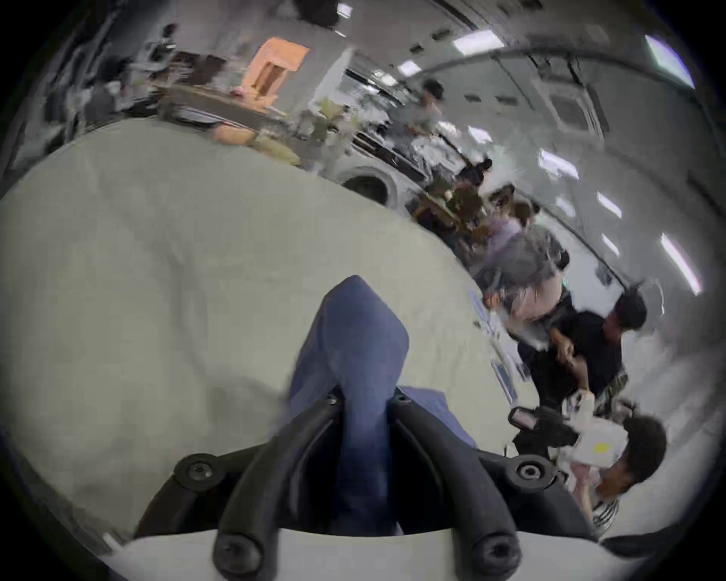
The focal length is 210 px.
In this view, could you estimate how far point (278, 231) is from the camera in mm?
432

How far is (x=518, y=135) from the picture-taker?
13.900ft

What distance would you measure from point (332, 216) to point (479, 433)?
0.696m

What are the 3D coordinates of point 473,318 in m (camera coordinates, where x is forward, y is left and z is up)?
(0.705, -0.395, -0.097)

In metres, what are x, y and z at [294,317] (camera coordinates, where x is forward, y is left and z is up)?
(0.309, 0.102, -0.039)

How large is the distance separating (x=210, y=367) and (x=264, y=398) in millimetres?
70

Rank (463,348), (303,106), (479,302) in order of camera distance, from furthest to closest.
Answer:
(303,106) > (479,302) > (463,348)

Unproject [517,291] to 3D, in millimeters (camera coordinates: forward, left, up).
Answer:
(1305, -1118, 1)

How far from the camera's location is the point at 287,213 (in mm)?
505

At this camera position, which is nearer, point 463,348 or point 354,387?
point 354,387

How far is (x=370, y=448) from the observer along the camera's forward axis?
2.97 inches

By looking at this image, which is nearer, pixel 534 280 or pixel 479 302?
pixel 479 302

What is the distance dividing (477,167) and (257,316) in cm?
317.9

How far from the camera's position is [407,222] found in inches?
45.35

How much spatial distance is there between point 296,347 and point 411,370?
0.691ft

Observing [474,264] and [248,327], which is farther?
[474,264]

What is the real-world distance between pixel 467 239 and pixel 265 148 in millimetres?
1748

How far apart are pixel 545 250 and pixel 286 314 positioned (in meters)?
1.454

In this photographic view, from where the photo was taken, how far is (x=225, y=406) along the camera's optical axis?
0.570 ft

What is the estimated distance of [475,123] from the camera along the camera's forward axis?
5363 millimetres

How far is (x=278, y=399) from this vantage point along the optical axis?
8.44 inches

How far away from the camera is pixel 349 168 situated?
118.5 centimetres

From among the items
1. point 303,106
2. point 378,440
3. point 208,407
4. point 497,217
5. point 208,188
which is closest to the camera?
point 378,440
